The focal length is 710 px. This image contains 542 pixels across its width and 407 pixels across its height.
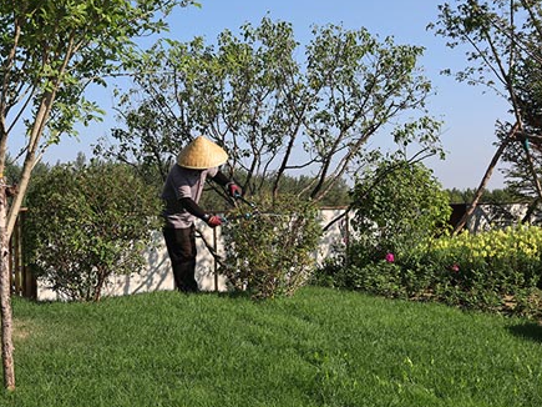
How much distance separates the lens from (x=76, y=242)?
7.44 metres

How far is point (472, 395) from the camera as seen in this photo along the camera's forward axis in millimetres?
4847

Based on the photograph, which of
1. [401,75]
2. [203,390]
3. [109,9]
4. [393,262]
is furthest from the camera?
[401,75]

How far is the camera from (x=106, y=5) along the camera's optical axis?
18.6 feet

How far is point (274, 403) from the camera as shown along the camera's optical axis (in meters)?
4.46

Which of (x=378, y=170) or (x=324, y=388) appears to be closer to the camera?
(x=324, y=388)

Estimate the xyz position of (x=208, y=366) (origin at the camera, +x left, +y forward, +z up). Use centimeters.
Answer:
(46, 522, -120)

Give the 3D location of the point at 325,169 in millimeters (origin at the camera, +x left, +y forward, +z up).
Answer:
(-954, 12247, 596)

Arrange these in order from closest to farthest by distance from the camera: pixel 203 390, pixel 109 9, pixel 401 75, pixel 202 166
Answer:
pixel 203 390 → pixel 109 9 → pixel 202 166 → pixel 401 75

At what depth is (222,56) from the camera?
11328mm

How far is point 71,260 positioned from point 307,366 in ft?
11.6

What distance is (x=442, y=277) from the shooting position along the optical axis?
361 inches

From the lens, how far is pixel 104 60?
6614mm

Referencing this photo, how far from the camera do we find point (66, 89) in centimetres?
686

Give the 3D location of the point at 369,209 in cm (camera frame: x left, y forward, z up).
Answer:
(-153, 1094, -9)

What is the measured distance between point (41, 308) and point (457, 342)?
414 cm

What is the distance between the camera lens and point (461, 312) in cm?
759

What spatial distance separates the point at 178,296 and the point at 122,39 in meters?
3.02

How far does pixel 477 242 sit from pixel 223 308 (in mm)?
4647

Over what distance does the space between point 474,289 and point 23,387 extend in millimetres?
5612

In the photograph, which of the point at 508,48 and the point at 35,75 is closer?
the point at 35,75

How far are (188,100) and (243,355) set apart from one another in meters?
6.93

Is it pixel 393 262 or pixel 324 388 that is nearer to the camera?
pixel 324 388
